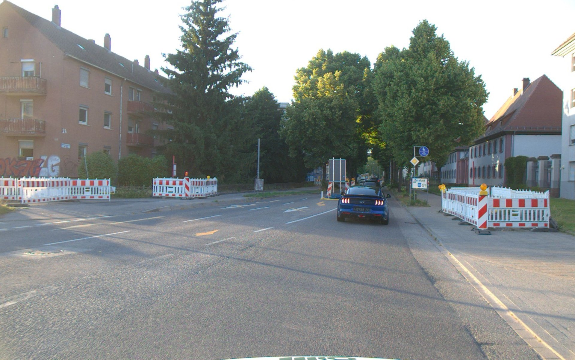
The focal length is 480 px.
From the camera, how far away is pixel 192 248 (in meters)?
10.2

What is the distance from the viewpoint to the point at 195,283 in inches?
272

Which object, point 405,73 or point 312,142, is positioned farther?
point 312,142

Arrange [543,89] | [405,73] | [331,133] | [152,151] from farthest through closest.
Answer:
[543,89], [331,133], [152,151], [405,73]

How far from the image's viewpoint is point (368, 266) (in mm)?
8786

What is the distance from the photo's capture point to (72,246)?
397 inches

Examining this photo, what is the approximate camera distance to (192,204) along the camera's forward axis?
22.6m

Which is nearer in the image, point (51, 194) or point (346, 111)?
point (51, 194)

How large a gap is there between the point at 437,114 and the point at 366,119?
33.8 m

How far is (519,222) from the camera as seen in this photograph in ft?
51.2

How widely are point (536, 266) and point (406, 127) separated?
2132 cm

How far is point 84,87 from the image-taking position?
122 ft

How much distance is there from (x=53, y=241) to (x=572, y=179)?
126 feet

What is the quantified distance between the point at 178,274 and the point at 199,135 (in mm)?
31982

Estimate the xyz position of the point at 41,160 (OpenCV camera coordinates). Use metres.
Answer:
(-18.06, -1.12, 34.84)

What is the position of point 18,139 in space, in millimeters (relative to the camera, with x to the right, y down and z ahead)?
(-19860, -2573, 35104)

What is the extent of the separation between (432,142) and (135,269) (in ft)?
83.0

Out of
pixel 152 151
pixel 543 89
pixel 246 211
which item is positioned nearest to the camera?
pixel 246 211

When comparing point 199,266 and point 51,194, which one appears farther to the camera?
point 51,194

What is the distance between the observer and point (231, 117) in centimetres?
4223

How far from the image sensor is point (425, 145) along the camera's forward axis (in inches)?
1240

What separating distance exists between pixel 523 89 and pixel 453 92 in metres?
42.5

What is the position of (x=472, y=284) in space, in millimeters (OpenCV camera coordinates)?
(2875, 1633, 7699)
